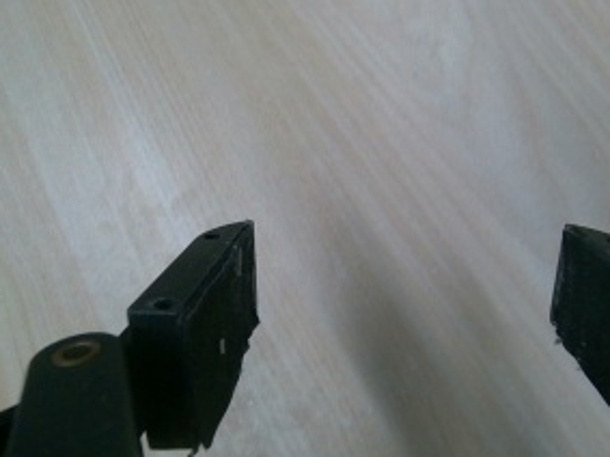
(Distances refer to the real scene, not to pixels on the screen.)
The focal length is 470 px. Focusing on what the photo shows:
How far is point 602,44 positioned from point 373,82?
0.245 feet

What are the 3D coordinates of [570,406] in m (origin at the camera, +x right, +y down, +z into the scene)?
(0.073, 0.049, 0.122)

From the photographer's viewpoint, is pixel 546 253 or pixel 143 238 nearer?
pixel 546 253

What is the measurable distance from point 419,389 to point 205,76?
0.400 feet

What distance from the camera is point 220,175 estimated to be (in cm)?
15.5

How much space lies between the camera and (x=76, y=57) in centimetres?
17.4

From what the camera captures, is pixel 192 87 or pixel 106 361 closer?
pixel 106 361

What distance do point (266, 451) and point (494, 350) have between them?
72mm

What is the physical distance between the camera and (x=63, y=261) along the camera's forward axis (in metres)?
0.160

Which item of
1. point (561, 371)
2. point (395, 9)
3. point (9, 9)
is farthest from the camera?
point (9, 9)

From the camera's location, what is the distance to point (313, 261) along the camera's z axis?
0.144m

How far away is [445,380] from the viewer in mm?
131

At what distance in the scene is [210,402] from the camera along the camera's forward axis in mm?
79

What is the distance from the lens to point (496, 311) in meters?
0.131

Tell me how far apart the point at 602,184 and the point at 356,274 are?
79 mm

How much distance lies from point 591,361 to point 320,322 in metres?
0.080

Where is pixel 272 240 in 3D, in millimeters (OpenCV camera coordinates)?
(-10, 4, 148)

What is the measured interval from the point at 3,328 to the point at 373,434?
0.395ft

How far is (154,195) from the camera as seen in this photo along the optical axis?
0.521 feet

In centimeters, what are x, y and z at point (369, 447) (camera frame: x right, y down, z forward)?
(1.9, 6.2, 13.2)

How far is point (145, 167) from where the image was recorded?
0.161 meters

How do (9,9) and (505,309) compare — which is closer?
(505,309)

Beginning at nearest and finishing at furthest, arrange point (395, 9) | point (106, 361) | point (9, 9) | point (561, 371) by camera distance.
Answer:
1. point (106, 361)
2. point (561, 371)
3. point (395, 9)
4. point (9, 9)
